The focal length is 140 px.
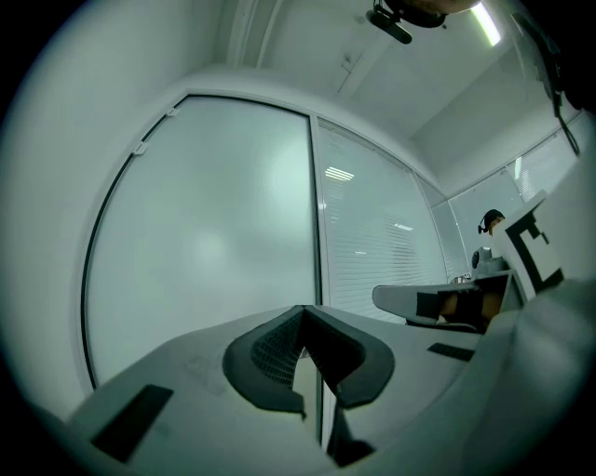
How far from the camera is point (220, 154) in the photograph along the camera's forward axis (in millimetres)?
528

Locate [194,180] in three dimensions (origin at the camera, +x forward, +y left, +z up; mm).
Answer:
(456, 414, 223)

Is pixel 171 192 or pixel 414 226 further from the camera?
pixel 414 226

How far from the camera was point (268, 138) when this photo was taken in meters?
0.653

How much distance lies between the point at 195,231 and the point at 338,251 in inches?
21.57

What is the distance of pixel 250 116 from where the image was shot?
0.674m

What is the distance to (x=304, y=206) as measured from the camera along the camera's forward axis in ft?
1.920

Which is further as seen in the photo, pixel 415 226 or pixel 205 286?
pixel 415 226

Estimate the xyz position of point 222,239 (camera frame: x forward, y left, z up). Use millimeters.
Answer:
(436, 259, -7)

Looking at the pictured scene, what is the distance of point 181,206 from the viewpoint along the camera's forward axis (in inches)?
16.29

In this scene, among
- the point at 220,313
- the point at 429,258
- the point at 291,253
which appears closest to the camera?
the point at 220,313

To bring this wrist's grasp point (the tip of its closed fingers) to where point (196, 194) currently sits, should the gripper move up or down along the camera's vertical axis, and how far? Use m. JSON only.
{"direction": "up", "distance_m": 0.213}

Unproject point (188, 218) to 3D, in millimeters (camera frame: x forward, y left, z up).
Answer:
(414, 386, 68)

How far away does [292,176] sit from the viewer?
61.9cm

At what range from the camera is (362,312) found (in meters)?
0.537

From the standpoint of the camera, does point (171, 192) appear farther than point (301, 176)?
No

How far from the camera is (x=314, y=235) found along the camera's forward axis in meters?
0.556

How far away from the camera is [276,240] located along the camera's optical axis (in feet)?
1.640

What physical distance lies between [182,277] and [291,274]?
0.362 metres

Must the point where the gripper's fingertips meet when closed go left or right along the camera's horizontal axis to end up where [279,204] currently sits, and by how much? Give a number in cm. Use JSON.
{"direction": "left", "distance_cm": 8.7}

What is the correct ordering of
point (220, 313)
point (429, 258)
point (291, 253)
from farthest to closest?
point (429, 258) > point (291, 253) > point (220, 313)

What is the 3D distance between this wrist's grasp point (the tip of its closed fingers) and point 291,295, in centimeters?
37.7

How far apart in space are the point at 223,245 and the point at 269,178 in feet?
1.106

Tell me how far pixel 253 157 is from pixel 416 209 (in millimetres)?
1319

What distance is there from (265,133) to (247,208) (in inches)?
19.46

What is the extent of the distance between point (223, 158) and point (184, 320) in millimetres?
635

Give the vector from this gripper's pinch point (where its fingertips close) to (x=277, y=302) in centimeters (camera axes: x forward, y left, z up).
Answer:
(32.3, 7.9, -16.0)
